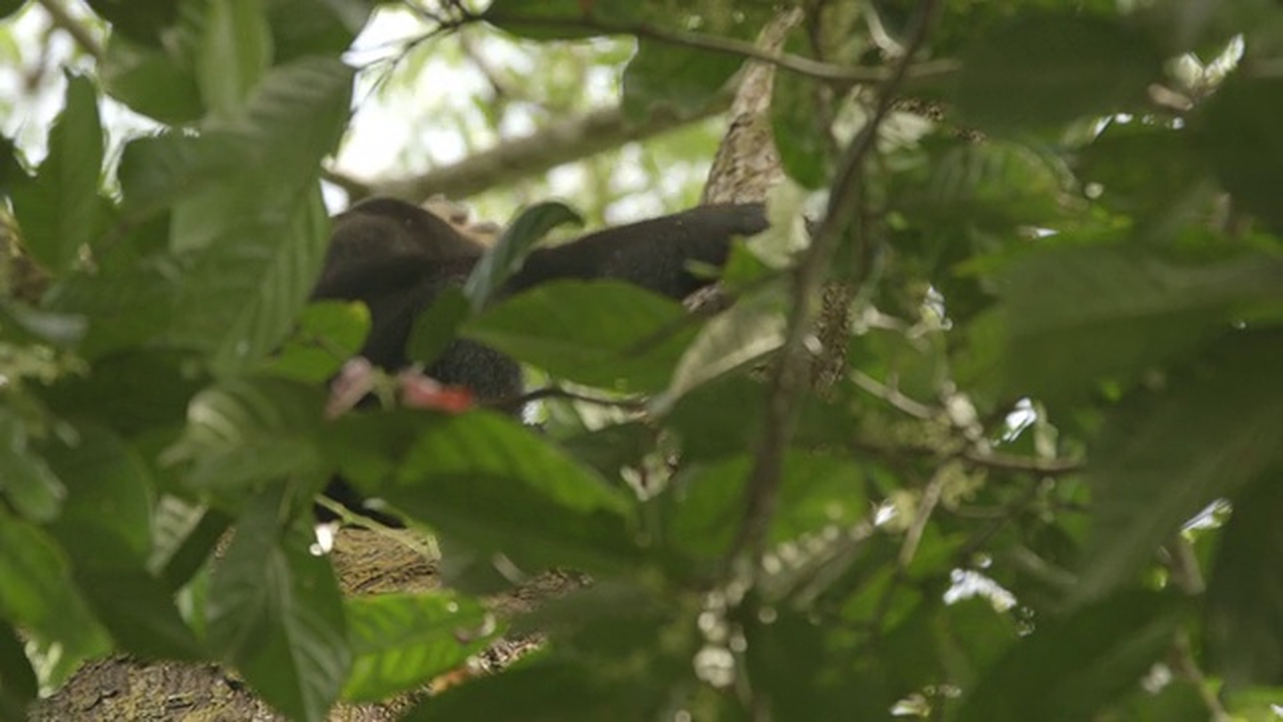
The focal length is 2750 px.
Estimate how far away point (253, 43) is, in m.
2.163
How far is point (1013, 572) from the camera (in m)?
2.405
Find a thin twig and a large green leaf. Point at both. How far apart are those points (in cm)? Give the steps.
Thin twig: pixel (738, 49), depth ≈ 233.6 cm
Large green leaf: pixel (590, 333), depth ≈ 227.2 cm
Gap across the image ≈ 27.3 cm
Depth gap = 233.6 - 227.2 = 6.4 cm
Straight-line distance = √(gap across the image² + depth gap²) = √(27.3² + 6.4²) = 28.0 cm
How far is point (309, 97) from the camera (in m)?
2.192
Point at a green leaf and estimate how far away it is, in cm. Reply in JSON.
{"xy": [490, 488], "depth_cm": 210.2}
